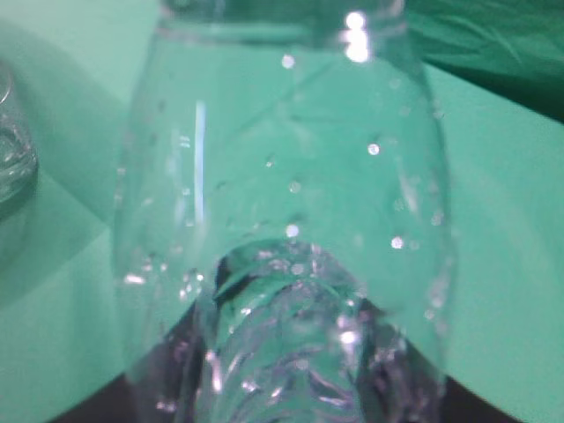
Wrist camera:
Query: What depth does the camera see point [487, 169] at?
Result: Roughly 38.1 cm.
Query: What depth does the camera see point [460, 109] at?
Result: Roughly 43.4 cm.
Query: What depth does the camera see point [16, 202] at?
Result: Roughly 33.0 cm.
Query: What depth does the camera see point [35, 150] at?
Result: Roughly 36.5 cm.
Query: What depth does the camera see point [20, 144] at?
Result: Roughly 34.3 cm.
